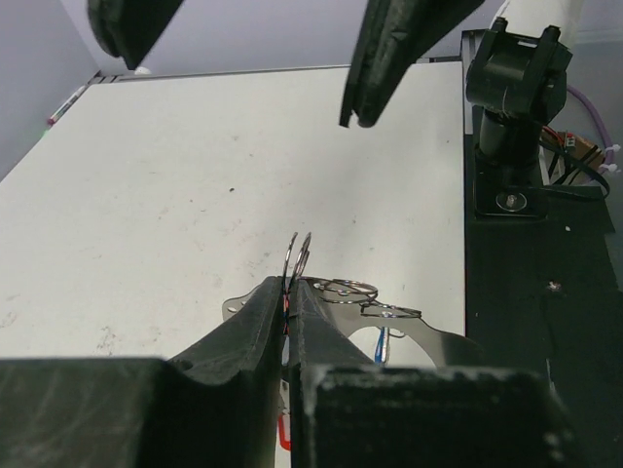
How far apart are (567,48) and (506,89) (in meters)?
0.06

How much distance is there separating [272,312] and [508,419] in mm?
81

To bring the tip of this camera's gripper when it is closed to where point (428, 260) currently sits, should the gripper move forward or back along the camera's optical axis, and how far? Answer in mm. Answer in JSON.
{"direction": "forward", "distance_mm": 282}

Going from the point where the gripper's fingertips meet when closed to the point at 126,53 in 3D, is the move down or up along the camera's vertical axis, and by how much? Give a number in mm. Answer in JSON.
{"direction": "up", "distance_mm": 61}

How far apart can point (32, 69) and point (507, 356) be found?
2.905 ft

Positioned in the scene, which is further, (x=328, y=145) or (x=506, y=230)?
(x=328, y=145)

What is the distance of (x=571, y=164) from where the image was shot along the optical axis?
1.580 feet

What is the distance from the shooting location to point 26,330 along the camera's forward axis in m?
0.46

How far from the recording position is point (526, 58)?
37.9 cm

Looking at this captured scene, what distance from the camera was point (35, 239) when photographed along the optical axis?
560 millimetres

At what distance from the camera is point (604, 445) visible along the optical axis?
0.984 ft

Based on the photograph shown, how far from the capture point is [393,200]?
49.4 cm

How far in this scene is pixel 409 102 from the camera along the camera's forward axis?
616 millimetres

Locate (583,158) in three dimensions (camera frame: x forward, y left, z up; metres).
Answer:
(0.487, -0.312, 0.086)

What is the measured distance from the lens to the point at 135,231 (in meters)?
0.54

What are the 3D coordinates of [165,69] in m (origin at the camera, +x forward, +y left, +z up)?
(0.872, 0.304, 0.342)

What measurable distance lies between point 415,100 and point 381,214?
227mm

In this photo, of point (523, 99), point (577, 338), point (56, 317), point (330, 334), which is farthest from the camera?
point (56, 317)

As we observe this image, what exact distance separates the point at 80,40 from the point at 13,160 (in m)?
0.31

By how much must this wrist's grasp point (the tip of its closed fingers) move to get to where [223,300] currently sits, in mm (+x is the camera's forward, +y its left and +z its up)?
(292, 84, -51)

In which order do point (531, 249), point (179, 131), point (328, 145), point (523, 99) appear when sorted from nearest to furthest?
point (523, 99), point (531, 249), point (328, 145), point (179, 131)

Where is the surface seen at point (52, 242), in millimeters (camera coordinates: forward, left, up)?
(550, 346, -11)

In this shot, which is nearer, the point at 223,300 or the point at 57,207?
the point at 223,300

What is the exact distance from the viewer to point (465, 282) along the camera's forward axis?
40.7cm

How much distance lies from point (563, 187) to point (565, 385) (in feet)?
0.73

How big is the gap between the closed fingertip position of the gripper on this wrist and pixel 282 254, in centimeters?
32.0

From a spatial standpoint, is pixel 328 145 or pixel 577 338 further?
pixel 328 145
